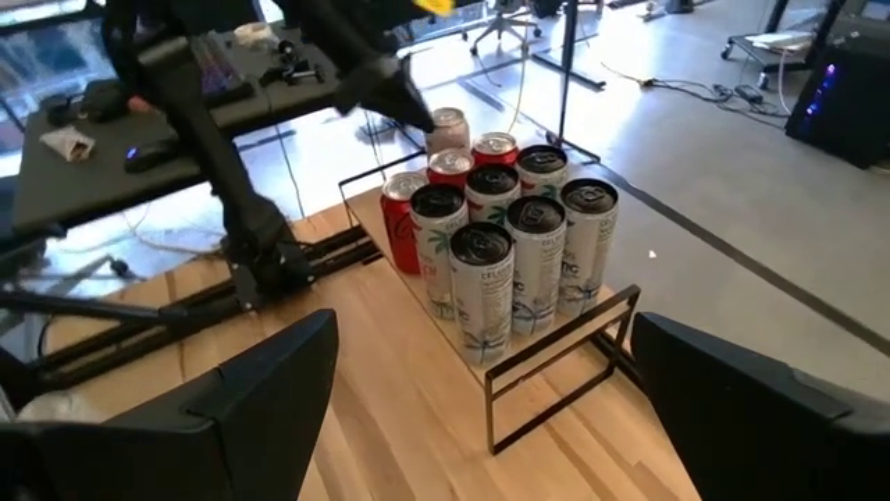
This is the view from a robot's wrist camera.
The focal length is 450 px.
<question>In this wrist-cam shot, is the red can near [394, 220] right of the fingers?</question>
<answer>no</answer>
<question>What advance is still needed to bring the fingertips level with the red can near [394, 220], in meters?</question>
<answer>~0.418 meters</answer>
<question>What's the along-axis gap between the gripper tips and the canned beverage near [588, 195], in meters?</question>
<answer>~0.329 meters</answer>
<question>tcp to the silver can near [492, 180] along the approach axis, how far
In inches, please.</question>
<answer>~14.3 inches</answer>
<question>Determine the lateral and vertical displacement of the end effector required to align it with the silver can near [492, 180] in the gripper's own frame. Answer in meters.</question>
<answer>right: 0.028 meters, then down: 0.039 meters</answer>
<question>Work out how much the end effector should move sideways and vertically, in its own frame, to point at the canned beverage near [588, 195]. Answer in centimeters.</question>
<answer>right: 11.8 centimeters, then down: 4.7 centimeters</answer>
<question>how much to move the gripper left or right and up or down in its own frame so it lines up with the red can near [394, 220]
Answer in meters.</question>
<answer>left: 0.082 meters, then down: 0.099 meters</answer>
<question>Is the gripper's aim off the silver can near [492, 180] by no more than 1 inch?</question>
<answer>no</answer>
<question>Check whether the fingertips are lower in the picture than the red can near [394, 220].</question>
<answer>yes</answer>
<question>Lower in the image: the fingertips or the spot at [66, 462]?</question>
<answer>the spot at [66, 462]</answer>
